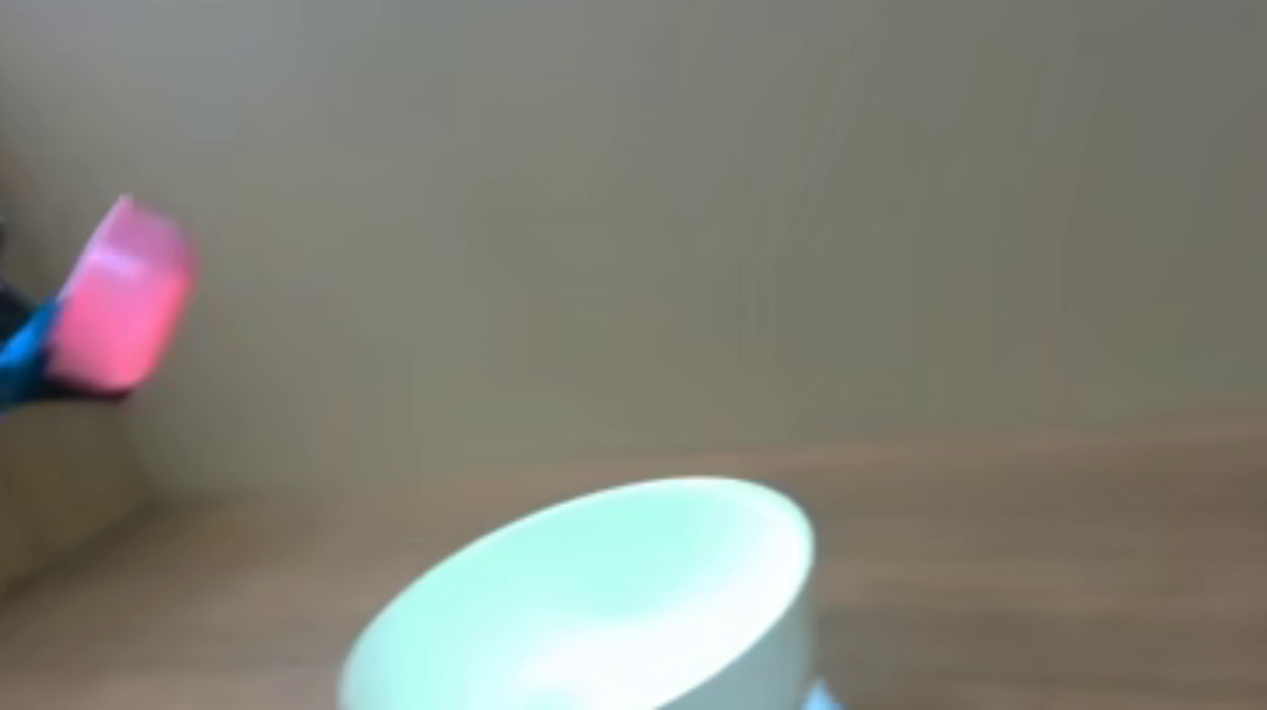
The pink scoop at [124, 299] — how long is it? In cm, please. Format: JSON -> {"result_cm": 7.2}
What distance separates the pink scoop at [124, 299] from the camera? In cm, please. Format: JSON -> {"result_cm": 42.1}
